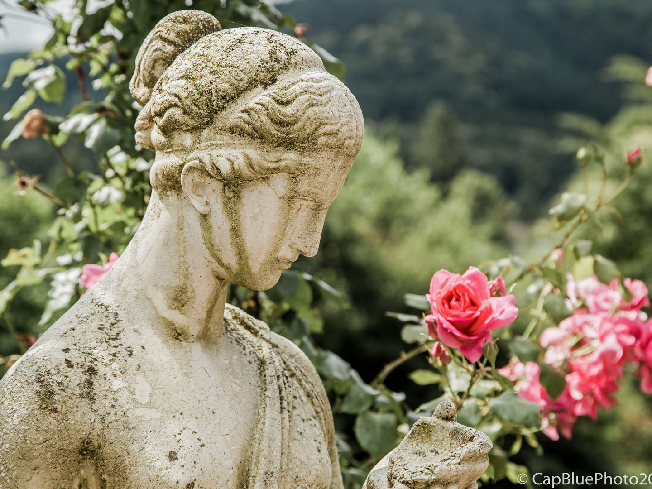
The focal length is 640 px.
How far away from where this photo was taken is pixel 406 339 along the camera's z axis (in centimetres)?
208

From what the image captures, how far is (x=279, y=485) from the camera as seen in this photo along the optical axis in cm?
127

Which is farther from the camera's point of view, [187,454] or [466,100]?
[466,100]

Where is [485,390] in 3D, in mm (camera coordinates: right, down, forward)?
(512, 472, 2074)

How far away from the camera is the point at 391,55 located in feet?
254

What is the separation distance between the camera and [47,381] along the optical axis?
1108mm

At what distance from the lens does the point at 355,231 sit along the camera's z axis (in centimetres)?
1318

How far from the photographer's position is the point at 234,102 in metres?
1.17

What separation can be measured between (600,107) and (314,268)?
7175 centimetres

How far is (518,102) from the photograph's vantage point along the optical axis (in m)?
80.0

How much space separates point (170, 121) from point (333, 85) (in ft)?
1.02

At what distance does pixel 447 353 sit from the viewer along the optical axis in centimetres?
172

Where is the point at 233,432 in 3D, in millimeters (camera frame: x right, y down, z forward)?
(-181, 369, 1251)

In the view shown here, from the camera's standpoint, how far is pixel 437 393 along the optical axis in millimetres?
10659

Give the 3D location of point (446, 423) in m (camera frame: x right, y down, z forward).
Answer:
(0.23, 0.34, 1.21)

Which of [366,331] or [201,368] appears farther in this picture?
[366,331]

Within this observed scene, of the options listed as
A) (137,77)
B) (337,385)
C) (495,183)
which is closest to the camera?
(137,77)

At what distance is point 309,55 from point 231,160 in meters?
0.27

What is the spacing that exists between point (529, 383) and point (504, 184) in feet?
218

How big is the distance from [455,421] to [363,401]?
0.91m

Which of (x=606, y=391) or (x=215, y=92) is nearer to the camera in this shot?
(x=215, y=92)

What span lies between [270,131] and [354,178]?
1974cm

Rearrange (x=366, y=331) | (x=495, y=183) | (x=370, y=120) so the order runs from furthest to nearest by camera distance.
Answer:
(x=370, y=120), (x=495, y=183), (x=366, y=331)
